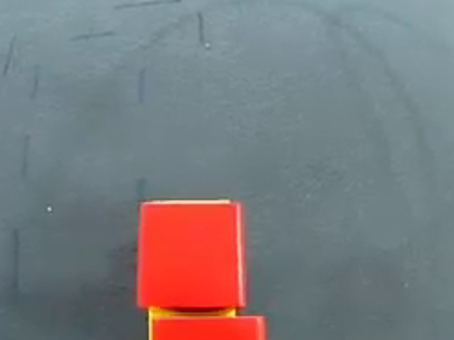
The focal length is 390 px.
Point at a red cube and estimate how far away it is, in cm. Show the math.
Pixel: (192, 269)
Edge pixels: (192, 203), (192, 309)
Span in pixels = 309 - 203 = 106 px
Actual span ≈ 3.0 cm
Depth = focal length × actual span / span in pixels = 390 × 3.0 / 106 = 11.0 cm
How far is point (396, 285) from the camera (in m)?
0.23
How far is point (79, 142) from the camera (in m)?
0.25
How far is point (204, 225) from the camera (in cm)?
10.8
